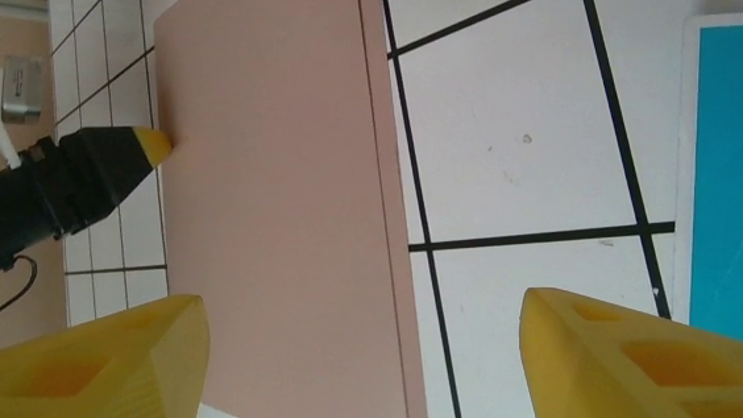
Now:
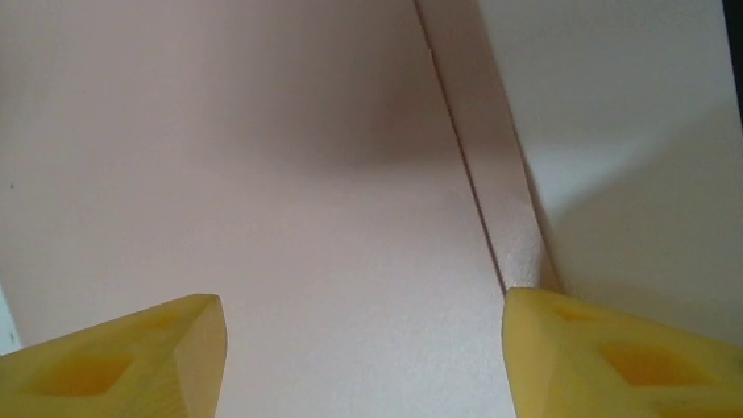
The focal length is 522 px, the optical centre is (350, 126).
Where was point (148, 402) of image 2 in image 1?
on the gripper
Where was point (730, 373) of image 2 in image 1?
on the gripper
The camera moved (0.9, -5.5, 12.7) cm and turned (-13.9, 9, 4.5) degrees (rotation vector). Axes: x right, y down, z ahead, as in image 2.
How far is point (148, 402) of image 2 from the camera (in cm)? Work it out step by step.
In image 1: it moves with the camera, so can't triangulate
Depth ~ 6.3 cm
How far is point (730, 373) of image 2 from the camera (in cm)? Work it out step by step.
In image 1: it moves with the camera, so can't triangulate
Depth ~ 6.1 cm
